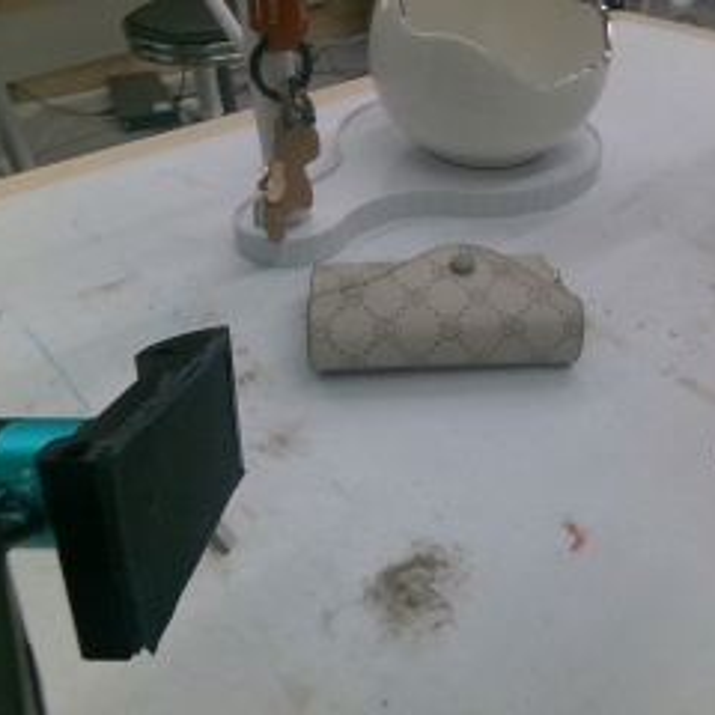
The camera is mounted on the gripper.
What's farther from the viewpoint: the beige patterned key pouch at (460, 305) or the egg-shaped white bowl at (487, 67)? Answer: The egg-shaped white bowl is deeper.
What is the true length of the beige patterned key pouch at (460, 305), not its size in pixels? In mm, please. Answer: Looks like 104 mm.
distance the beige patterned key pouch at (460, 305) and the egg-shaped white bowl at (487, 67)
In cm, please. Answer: Just about 13.8 cm.
